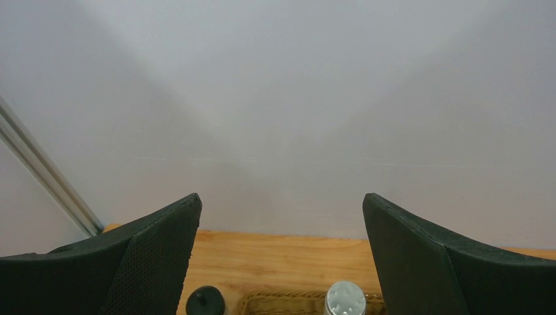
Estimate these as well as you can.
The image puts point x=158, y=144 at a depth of 53.7 cm.
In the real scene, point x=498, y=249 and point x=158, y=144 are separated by 54.8 cm, point to point.
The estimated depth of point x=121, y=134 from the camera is 53.0 cm.
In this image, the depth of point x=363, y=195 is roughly 56.9 cm.
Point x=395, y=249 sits 10.8 cm from the camera.
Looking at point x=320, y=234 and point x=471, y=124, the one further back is point x=320, y=234.
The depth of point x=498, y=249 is 8.1 cm.
